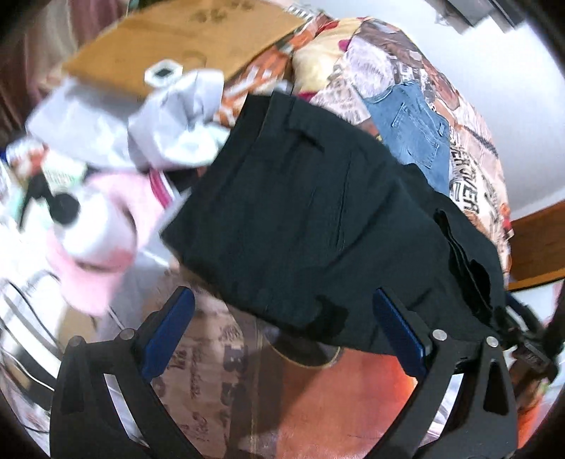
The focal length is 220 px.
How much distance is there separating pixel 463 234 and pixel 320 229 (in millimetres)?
225

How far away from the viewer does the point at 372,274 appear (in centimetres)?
17.1

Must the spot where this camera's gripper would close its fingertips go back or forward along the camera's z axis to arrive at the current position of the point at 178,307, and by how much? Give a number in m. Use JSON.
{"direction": "back", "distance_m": 0.042}

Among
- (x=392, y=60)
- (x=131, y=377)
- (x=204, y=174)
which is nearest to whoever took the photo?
(x=131, y=377)

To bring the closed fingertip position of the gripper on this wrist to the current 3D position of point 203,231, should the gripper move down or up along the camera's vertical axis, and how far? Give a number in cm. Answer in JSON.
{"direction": "up", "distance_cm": 3.2}

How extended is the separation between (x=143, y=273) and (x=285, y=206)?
0.423 feet

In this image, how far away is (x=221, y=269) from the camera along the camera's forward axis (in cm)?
13.9

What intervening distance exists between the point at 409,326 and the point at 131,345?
0.351 ft

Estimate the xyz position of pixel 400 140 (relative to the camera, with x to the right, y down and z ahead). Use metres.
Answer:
(0.202, -0.149, 0.313)

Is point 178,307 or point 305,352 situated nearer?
point 178,307

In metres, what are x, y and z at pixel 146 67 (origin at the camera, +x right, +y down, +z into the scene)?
(-0.194, -0.226, 0.196)

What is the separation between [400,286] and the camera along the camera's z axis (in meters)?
0.174

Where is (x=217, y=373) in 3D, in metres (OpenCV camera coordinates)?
(-0.043, 0.094, 0.113)

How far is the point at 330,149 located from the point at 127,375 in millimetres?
213

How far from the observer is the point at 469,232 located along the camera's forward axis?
0.230 meters

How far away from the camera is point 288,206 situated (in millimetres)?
165

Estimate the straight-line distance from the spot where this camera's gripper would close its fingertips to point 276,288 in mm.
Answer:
16

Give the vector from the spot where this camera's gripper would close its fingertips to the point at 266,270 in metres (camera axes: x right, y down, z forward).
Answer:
(-0.011, -0.005, 0.016)

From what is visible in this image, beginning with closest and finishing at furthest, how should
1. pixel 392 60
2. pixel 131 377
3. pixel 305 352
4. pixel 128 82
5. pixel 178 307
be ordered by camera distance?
1. pixel 131 377
2. pixel 178 307
3. pixel 305 352
4. pixel 128 82
5. pixel 392 60

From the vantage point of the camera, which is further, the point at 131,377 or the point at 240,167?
the point at 240,167

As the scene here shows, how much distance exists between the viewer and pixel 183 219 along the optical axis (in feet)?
0.478

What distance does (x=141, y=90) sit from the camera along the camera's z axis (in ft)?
0.614

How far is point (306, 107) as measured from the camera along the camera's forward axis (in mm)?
185

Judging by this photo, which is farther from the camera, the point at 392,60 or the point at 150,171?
the point at 392,60

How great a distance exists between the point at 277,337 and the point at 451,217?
271 mm

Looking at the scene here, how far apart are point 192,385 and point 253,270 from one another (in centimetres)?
9.1

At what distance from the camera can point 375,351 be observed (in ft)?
0.465
